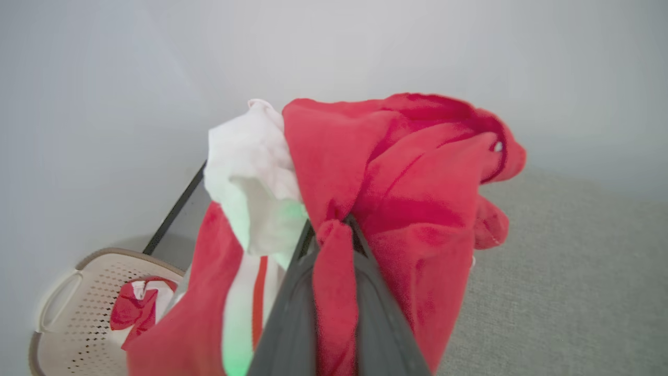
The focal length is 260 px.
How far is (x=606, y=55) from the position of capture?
0.272m

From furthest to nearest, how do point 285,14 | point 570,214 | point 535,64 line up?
point 285,14
point 535,64
point 570,214

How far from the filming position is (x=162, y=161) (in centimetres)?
60.9

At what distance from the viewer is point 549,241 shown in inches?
9.73

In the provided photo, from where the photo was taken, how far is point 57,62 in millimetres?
368

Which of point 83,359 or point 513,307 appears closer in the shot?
point 513,307

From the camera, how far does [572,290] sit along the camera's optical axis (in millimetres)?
220

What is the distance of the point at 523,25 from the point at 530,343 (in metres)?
0.331

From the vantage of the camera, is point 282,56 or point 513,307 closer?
point 513,307

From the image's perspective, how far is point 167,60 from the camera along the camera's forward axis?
21.04 inches

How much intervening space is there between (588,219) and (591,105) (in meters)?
0.174

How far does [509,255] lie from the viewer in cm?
24.0

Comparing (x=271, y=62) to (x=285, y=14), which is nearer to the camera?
(x=285, y=14)

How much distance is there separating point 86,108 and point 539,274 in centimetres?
69.0

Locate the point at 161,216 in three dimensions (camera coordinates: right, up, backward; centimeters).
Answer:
(-44.9, -4.1, -65.7)

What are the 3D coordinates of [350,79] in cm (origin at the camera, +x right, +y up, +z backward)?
(2.7, 20.3, -42.6)

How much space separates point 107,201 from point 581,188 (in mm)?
788

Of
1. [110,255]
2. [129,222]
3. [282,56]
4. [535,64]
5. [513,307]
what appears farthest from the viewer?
[129,222]

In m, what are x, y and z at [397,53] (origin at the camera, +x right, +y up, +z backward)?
(0.090, 0.210, -0.361)

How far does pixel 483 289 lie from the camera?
22.4cm

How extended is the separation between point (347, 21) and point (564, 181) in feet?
1.129

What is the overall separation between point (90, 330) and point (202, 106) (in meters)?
0.569

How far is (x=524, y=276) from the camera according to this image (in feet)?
0.750
